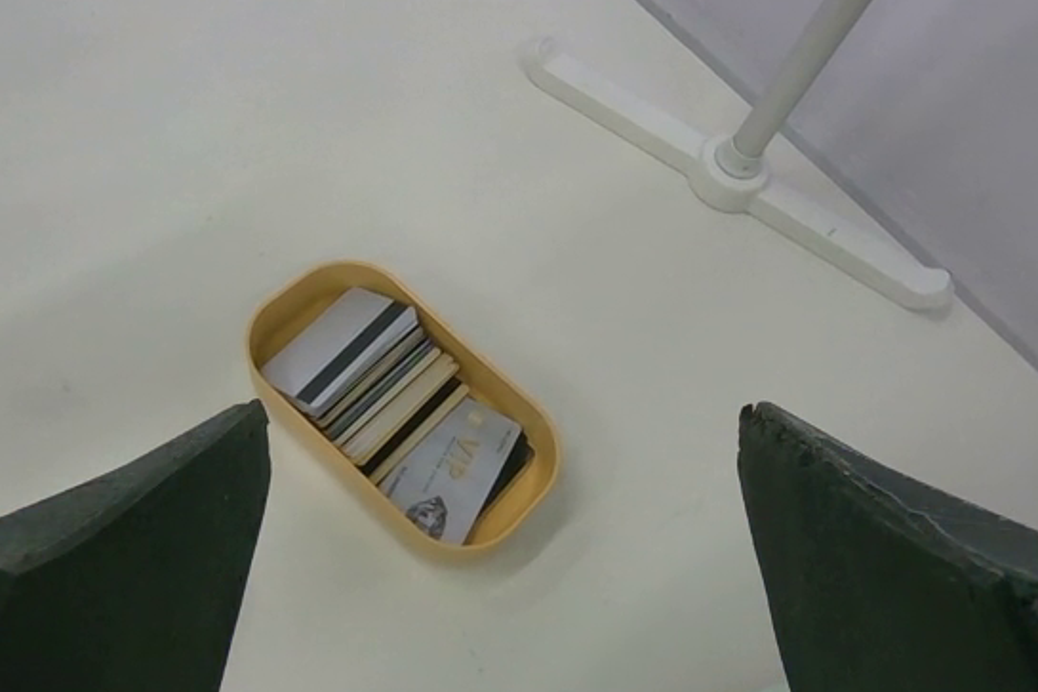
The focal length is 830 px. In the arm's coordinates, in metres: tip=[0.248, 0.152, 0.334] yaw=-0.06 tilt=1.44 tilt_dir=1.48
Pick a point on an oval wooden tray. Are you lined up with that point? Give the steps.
Oval wooden tray: at (292, 307)
Going straight down, the gripper lands at: (379, 682)
Error right in the picture ≈ -0.069 m
Error up in the picture ≈ 0.200 m
Picture right, in the arm's axes = (cos(yaw), sin(yaw)) = (cos(-0.06), sin(-0.06)) = (0.998, -0.060)
Picture up, in the arm's axes = (-sin(yaw), cos(yaw)) = (0.060, 0.998)
Move = error right × picture right + error up × picture up = -0.069 × (0.998, -0.060) + 0.200 × (0.060, 0.998) = (-0.057, 0.204) m
New position = tip + move = (0.248, 0.152) + (-0.057, 0.204) = (0.191, 0.356) m
Length of the move = √((-0.057)² + 0.204²) = 0.212 m
Lined up (within 0.02 m)? 0.212 ≥ 0.02, so no
